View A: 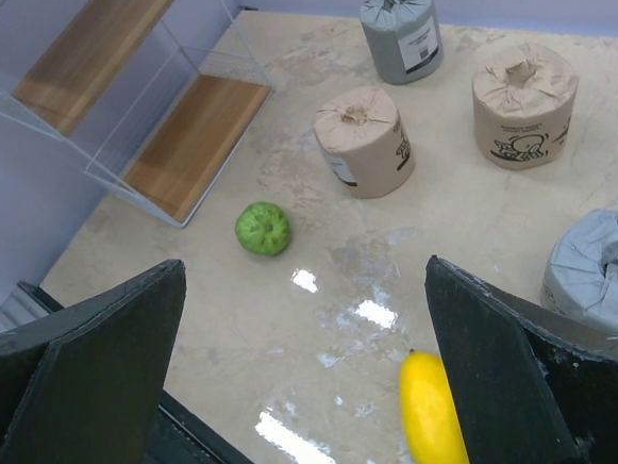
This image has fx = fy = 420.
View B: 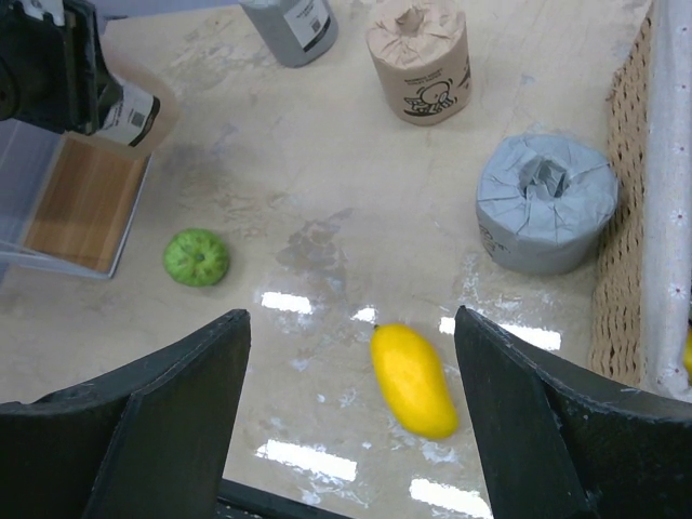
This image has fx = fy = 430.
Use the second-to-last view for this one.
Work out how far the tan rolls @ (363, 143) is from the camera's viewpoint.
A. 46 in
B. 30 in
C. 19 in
C.
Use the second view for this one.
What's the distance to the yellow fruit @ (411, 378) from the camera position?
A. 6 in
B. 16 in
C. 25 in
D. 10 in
B.
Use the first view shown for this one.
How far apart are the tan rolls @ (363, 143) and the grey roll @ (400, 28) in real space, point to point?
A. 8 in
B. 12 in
A.
